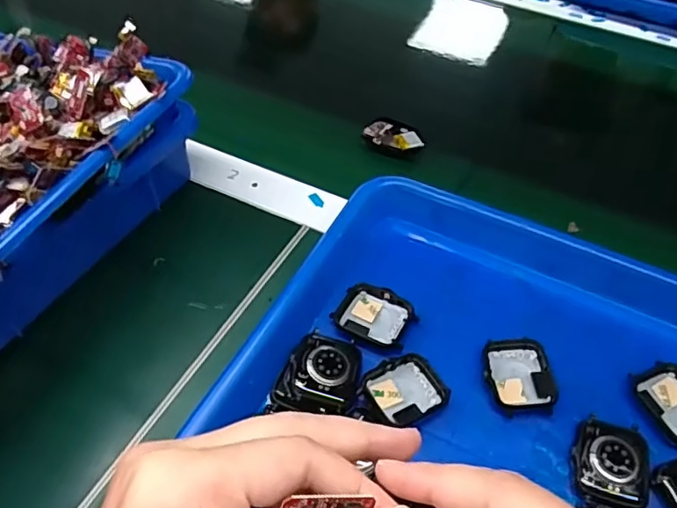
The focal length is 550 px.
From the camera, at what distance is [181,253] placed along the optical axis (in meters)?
0.466

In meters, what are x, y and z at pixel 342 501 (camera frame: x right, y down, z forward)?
(0.002, 0.074, 0.166)

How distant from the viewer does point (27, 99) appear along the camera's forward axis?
0.358m

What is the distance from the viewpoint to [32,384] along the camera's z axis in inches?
15.39

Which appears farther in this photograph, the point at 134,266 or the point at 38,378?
the point at 134,266

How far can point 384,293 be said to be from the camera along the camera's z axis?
347mm

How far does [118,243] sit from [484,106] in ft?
3.187

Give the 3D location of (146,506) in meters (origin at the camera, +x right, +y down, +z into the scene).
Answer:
(-0.048, 0.064, 0.145)

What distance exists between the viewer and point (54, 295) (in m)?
0.374

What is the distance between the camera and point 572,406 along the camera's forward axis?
0.304 meters

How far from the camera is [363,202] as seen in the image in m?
0.372

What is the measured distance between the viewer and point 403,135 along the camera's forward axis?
1.553 feet

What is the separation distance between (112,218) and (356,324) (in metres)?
0.180

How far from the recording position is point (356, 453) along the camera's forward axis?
0.191 m

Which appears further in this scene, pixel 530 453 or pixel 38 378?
pixel 38 378

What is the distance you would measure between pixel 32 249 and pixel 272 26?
1273 mm

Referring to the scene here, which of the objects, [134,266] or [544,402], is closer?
[544,402]

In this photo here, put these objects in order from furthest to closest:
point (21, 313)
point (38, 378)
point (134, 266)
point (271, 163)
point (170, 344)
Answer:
point (271, 163) > point (170, 344) > point (134, 266) > point (38, 378) > point (21, 313)

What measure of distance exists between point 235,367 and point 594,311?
0.229 meters

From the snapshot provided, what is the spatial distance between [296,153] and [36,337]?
2.487 ft

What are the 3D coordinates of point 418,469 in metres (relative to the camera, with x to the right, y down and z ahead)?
(0.026, 0.069, 0.175)

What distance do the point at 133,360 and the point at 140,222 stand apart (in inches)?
4.67

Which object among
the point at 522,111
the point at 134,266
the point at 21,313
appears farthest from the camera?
the point at 522,111
